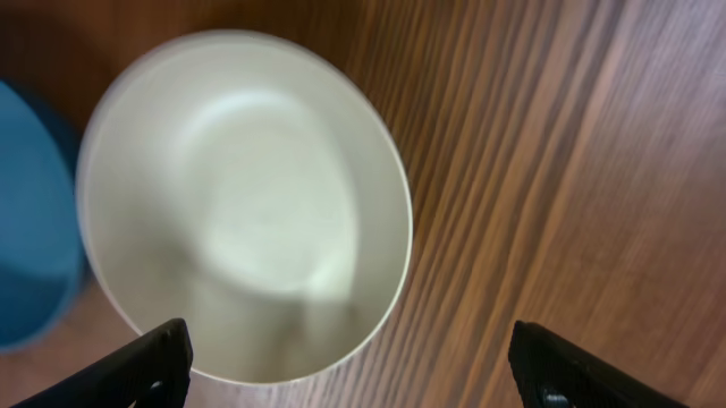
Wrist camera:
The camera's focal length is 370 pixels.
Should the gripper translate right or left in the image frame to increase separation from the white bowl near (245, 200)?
Right
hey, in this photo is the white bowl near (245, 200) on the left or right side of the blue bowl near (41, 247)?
Right
